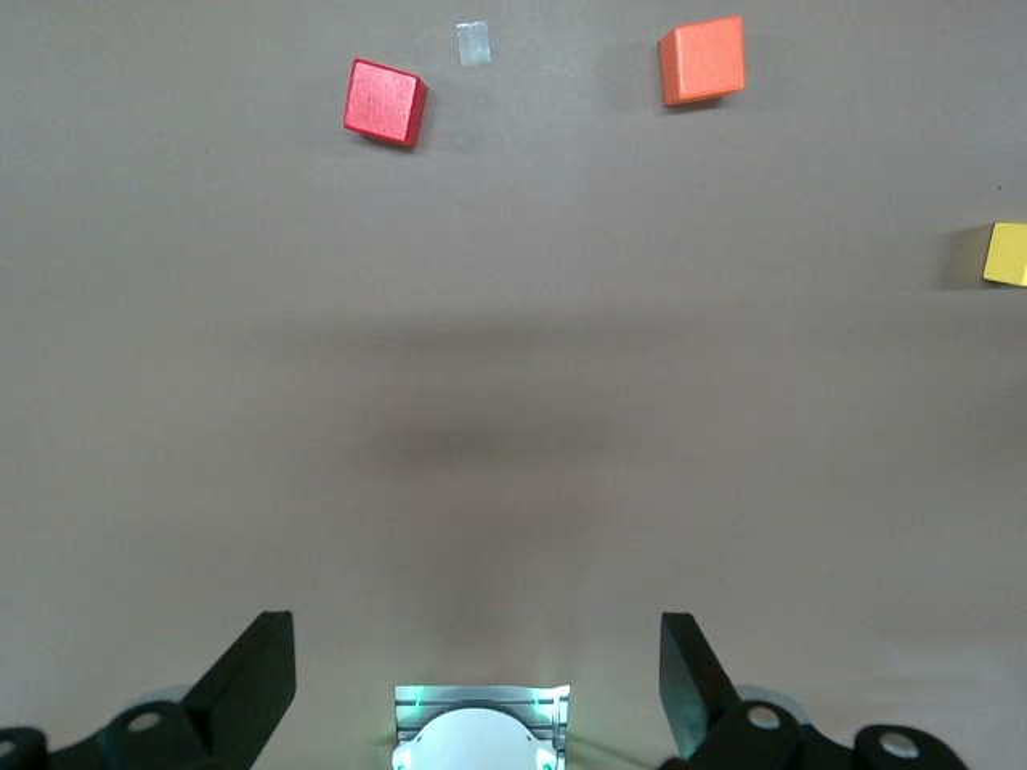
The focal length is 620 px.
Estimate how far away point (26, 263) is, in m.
0.536
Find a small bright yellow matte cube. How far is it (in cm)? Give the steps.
Pixel: (1000, 247)
Opposite edges: (1005, 223), (1005, 283)
Apparent size = 283 − 223 = 60 px
Real size ≈ 5.2 cm
Depth = focal length × real size / apparent size = 620 × 5.2 / 60 = 53.7 cm
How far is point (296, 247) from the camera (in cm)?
53.8
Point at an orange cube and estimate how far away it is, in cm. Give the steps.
Pixel: (700, 55)
Opposite edges: (662, 68), (744, 53)
Apparent size = √((744 − 662)² + (68 − 53)²) = 83 px
Real size ≈ 6.1 cm
Depth = focal length × real size / apparent size = 620 × 6.1 / 83 = 45.6 cm
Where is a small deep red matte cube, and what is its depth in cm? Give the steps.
Pixel: (387, 97)
Opposite edges: (347, 94), (422, 112)
Apparent size = √((422 − 347)² + (112 − 94)²) = 77 px
Real size ≈ 5.6 cm
Depth = focal length × real size / apparent size = 620 × 5.6 / 77 = 45.1 cm
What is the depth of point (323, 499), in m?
0.615
